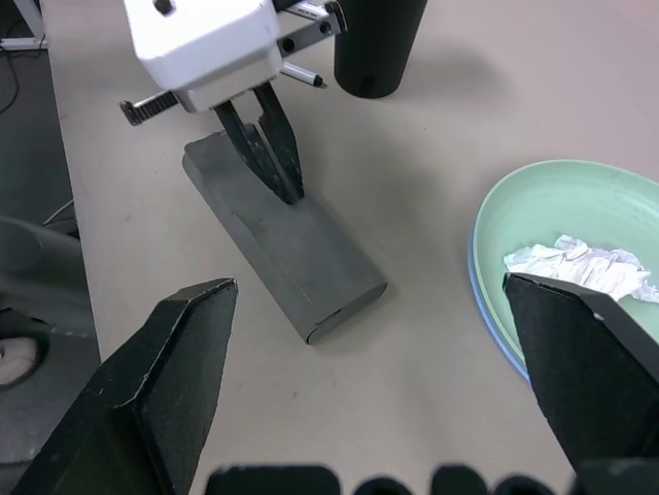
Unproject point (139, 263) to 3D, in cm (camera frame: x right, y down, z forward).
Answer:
(-12.5, 1.0, 27.0)

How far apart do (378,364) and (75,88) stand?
1.128 ft

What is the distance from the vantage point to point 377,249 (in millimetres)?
282

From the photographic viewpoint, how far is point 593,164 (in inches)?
11.63

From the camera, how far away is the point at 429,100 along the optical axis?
0.359 m

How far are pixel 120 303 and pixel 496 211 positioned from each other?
0.847 feet

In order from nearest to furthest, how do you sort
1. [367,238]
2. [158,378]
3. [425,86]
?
[158,378], [367,238], [425,86]

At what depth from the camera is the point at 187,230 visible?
283 mm

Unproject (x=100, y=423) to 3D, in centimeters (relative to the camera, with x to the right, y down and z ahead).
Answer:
(-3.1, 2.4, 5.5)

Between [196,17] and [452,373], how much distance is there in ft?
0.728

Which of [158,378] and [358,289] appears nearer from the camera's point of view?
[158,378]

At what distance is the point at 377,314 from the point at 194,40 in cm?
18.3

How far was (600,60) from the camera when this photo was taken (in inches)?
15.91

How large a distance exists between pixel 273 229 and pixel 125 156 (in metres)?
0.149

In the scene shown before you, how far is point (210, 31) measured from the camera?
135 millimetres

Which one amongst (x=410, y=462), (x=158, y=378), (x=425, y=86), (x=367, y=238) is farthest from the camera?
(x=425, y=86)

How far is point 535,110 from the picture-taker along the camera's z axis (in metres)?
0.362

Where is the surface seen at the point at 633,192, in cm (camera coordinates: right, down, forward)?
(22.3, -4.1, 29.2)

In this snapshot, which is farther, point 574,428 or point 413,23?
point 413,23

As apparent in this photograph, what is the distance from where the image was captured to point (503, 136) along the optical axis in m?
0.343

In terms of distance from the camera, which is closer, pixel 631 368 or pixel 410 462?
pixel 631 368

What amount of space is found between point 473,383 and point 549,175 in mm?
167

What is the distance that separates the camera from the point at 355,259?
0.252 meters
